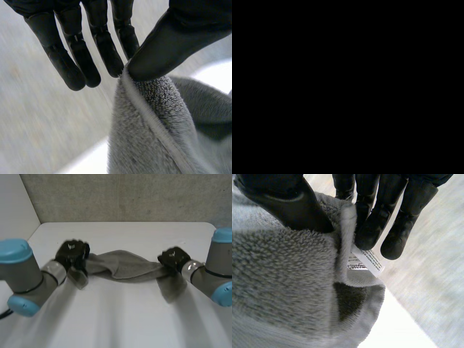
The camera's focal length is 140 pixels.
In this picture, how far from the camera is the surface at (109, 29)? about 660 millimetres
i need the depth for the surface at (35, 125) about 512 millimetres
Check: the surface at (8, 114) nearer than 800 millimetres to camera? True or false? true
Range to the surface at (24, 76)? about 511 millimetres
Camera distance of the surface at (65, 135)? about 547 millimetres
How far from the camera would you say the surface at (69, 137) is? about 553 millimetres
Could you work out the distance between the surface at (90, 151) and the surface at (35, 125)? about 228 millimetres
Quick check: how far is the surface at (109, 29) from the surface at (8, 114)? about 526 millimetres
